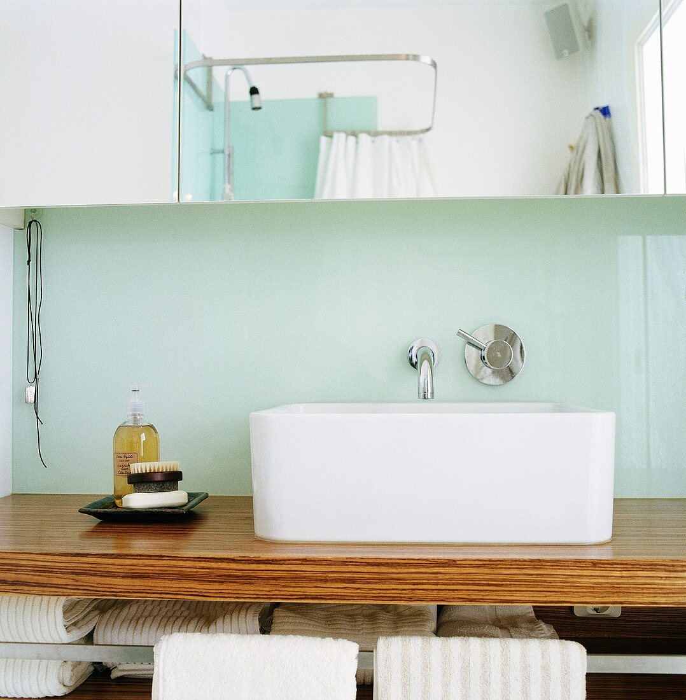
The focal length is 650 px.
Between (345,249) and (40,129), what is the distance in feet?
2.05

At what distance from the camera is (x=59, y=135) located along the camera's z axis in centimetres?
122

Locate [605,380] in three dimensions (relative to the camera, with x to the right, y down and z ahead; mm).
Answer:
(534, 62, 1329)

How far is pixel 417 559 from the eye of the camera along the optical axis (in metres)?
0.86

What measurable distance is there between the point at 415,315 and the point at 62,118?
78 centimetres

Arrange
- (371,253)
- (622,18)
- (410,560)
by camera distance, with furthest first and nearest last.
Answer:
1. (371,253)
2. (622,18)
3. (410,560)

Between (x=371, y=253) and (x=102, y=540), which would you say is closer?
(x=102, y=540)

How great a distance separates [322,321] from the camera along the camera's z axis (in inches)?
54.0

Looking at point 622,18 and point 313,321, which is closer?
point 622,18

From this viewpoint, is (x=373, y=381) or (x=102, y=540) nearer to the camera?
(x=102, y=540)

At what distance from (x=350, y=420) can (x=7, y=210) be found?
91 cm

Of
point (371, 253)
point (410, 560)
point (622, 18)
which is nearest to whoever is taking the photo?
point (410, 560)

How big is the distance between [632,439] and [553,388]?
0.61ft

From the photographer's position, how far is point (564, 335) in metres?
1.34

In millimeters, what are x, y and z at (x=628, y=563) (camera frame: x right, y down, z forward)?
(372, 278, 850)

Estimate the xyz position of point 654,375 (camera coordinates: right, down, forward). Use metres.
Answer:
(0.63, 0.05, 1.32)

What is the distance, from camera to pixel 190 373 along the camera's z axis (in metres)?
1.39

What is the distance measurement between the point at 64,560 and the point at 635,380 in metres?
1.09

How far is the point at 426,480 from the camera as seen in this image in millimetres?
950

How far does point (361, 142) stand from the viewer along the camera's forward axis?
3.85 ft

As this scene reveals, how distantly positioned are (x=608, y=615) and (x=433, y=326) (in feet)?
2.11

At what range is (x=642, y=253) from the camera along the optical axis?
52.4 inches

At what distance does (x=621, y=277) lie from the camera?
1332 millimetres
